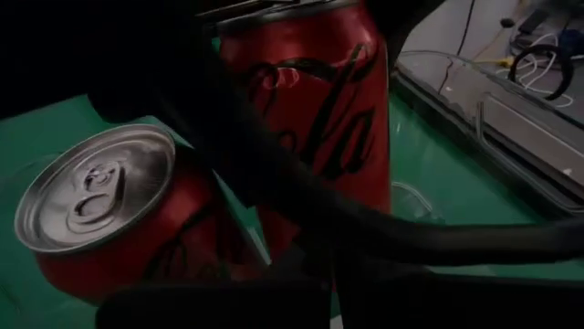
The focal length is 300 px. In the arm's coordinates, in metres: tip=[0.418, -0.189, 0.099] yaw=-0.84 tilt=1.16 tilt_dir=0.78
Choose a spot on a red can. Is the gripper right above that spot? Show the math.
Red can: pixel (303, 50)
Going straight down, the gripper lands at: (329, 316)
Offset right in the image: about -0.002 m
Offset up in the image: about 0.017 m
Image right, in the arm's axes = (cos(yaw), sin(yaw)) = (cos(-0.84), sin(-0.84)) = (0.667, -0.745)
Image up, in the arm's axes = (-sin(yaw), cos(yaw)) = (0.745, 0.667)
Move = offset right * image right + offset up * image up = -0.002 * (0.667, -0.745) + 0.017 * (0.745, 0.667) = (0.011, 0.013) m
Target = tip + move = (0.418, -0.189) + (0.011, 0.013) = (0.429, -0.176) m
Length of the move = sqrt(0.011^2 + 0.013^2) = 0.017 m
Lined up (within 0.02 m)? 0.017 < 0.02, so yes
